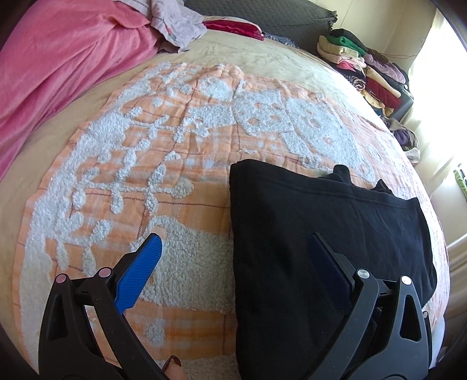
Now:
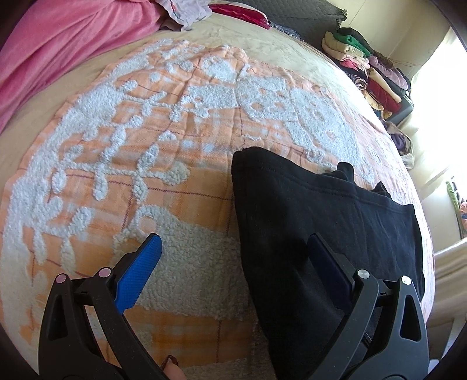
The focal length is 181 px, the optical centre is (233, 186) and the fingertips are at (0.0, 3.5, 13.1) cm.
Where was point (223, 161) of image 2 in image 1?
[223, 175]
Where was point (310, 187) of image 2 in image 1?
[303, 190]
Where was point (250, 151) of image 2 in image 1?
[242, 163]
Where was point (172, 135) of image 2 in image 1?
[176, 155]
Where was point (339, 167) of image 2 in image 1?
[335, 170]
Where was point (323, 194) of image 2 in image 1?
[317, 196]
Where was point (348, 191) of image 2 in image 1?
[343, 191]
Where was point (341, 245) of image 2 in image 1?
[337, 243]
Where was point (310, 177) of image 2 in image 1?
[303, 181]
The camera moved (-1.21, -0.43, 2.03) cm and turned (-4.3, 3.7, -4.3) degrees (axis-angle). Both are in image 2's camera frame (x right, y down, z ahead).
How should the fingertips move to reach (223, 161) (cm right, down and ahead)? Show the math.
Match in image 1: (223, 175)
Lens distortion: small
With the camera's turn undone = (223, 175) rotated by (4.3, -3.7, 4.3) degrees = (212, 160)
Disparity in x = 212 - 223 = -11 px
Pixels from centre = 212 - 233 = -21 px
Depth = (focal length * move right - pixels from centre * move ahead) / disparity = (181 * (-1.21) - (-21) * 2.03) / (-11) = (-219.01 - (-42.63)) / (-11) = -176.38 / (-11) = 16.0 cm
Right of the camera = (x - centre x) * depth / focal length = (223 - 233) * 16.0 / 181 = -0.9 cm
Down from the camera = (y - centre y) * depth / focal length = (161 - 186) * 16.0 / 181 = -2.2 cm
From the fingertips = (right, down, depth) - fingertips = (-0.9, -2.2, 16.0) - (0.0, 3.5, 13.1) = (-0.9, -5.7, 2.9) cm
Is that point where the fingertips would close? no
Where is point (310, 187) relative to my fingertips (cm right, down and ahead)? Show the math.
Match in image 1: (303, 190)
Lens distortion: too large to triangulate
Depth by eye: about 15.3 cm
Right of the camera: about 7.1 cm
Down from the camera: about 0.1 cm
From the fingertips = (right, down, depth) - fingertips = (7.1, 0.1, 15.3) - (0.0, 3.5, 13.1) = (7.1, -3.4, 2.2) cm
Is that point where the fingertips would close? no
